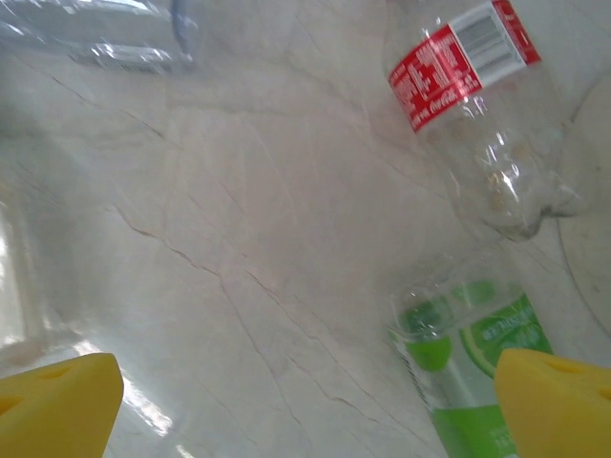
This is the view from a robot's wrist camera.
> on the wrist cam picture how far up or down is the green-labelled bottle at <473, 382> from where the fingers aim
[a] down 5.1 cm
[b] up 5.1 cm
a
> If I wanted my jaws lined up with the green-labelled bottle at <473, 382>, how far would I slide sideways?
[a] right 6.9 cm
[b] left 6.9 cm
a
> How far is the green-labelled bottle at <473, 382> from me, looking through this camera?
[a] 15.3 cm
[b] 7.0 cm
a
